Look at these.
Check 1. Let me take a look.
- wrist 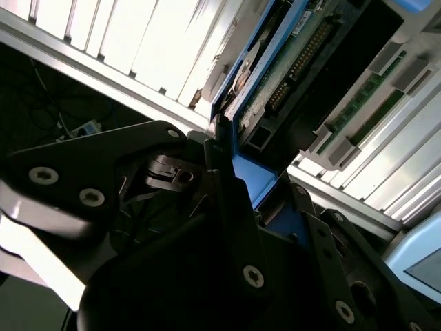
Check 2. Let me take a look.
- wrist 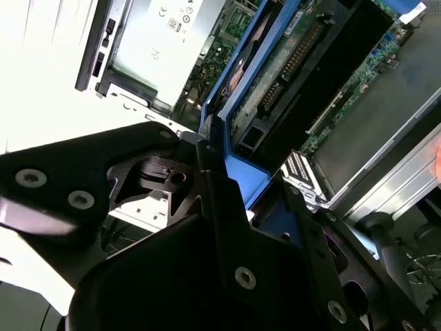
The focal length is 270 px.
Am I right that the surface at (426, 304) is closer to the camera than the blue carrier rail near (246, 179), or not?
No
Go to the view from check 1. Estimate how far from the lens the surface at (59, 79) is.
116.1 cm
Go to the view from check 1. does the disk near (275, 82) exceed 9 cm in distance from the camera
Yes
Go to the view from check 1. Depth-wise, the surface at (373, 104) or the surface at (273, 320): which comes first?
The surface at (273, 320)
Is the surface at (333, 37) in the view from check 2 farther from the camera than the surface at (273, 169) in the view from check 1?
No
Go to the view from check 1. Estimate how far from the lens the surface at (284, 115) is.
12.0 cm
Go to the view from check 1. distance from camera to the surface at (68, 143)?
7.9 cm
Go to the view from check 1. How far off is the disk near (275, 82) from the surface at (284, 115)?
1.5 cm
